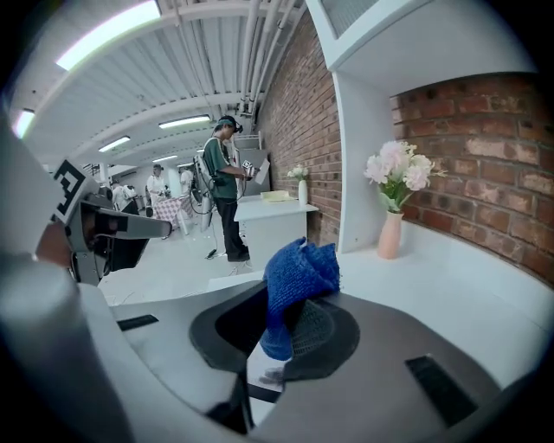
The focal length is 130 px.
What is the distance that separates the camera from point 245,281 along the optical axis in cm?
28.1

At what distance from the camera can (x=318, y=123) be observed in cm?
77.8

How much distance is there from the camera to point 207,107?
7.270 feet

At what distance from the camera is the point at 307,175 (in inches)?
41.80

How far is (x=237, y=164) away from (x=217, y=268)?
64.61 inches

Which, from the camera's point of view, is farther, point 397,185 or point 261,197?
point 261,197

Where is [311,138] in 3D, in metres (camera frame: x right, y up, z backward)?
(0.246, 0.609, -0.906)

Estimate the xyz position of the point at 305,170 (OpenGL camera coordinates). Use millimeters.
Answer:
(206, 382, -996)

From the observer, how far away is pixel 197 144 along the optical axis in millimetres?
3579

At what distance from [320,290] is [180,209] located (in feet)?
9.99

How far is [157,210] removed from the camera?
7.147 feet

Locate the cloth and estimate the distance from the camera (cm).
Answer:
(299, 275), 8.1 cm

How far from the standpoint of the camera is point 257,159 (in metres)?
2.14

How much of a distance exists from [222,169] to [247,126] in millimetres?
2882

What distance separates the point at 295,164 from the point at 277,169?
2.199 ft

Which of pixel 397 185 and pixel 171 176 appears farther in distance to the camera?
pixel 171 176

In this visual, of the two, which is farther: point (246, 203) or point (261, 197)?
point (261, 197)

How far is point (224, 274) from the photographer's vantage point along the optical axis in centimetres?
138.4
